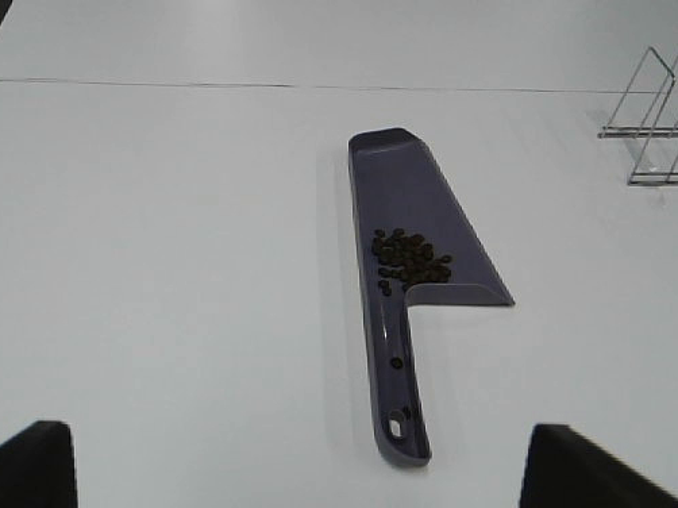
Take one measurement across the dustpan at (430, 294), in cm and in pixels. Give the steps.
True span: about 11.2 cm
Edges: (362, 301), (505, 288)
Apparent span = sqrt((505 - 362)^2 + (301 - 288)^2) = 144 px
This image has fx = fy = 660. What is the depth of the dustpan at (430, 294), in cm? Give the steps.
Distance = focal length * true span / apparent span = 660 * 11.2 / 144 = 51.3 cm
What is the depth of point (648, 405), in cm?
44.3
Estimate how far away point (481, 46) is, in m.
0.753
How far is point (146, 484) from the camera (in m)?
0.387
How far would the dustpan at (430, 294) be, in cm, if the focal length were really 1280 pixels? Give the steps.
Distance = focal length * true span / apparent span = 1280 * 11.2 / 144 = 99.6 cm
